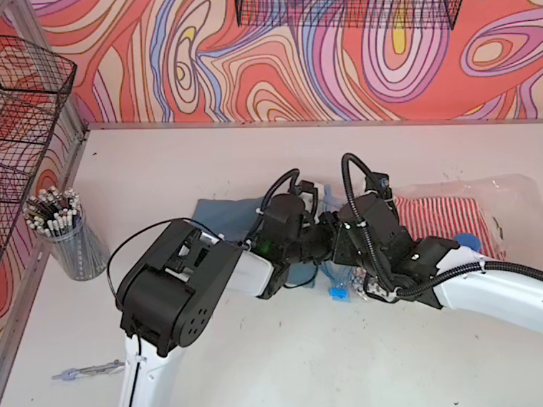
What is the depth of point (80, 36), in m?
1.075
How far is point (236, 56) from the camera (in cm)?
112.6
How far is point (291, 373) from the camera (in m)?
0.873
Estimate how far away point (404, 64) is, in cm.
115.0
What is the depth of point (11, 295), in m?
0.999
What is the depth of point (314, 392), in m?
0.854
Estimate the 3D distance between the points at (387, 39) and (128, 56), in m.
0.552
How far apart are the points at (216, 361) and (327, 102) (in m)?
0.624
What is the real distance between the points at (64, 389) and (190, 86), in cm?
65.6
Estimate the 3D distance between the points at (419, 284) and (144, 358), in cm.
32.6
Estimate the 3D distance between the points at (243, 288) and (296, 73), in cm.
59.0
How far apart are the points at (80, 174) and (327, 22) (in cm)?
62.4
